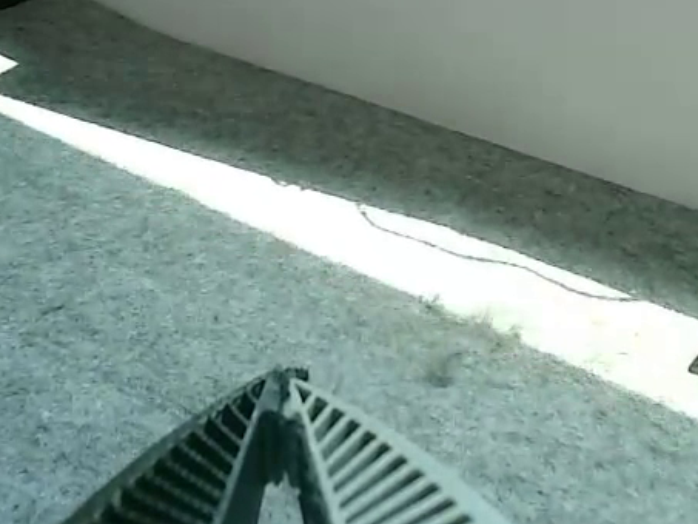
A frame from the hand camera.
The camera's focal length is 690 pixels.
1. Farther one, pixel (31, 40) or pixel (241, 244)?
pixel (31, 40)
2. Farther one, pixel (318, 345) or the wall @ (444, 17)?
the wall @ (444, 17)
3. Farther one, pixel (119, 40) or pixel (197, 369)?
pixel (119, 40)
4. Farther one, pixel (271, 426) or pixel (647, 324)?
pixel (647, 324)
5. distance the wall @ (444, 17) and pixel (271, 426)
No need to be exact. Write numbers in words.
thirty-nine centimetres
6. How far from pixel (647, 324) is pixel (241, 244)? No need to be exact. Write numbers in words.
twenty centimetres
